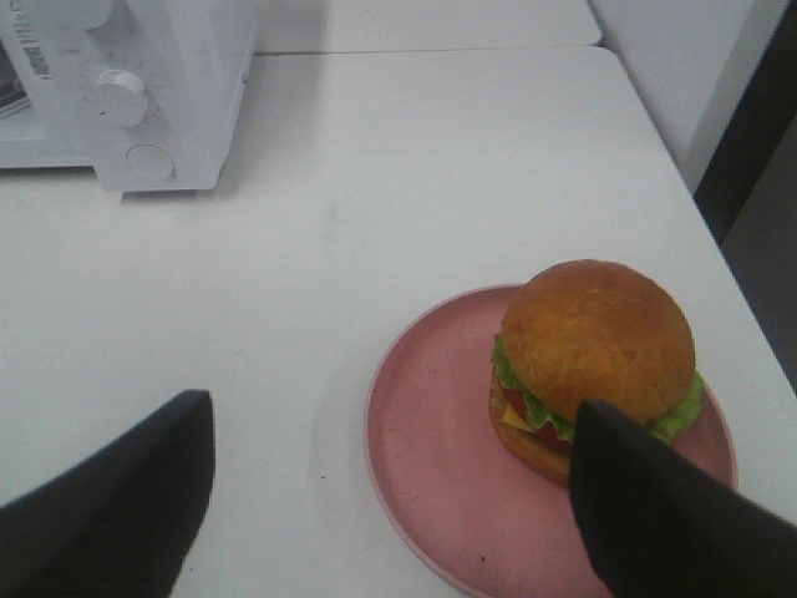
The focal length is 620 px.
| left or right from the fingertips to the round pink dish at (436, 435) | right |
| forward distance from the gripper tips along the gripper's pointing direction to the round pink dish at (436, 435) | 21.4 cm |
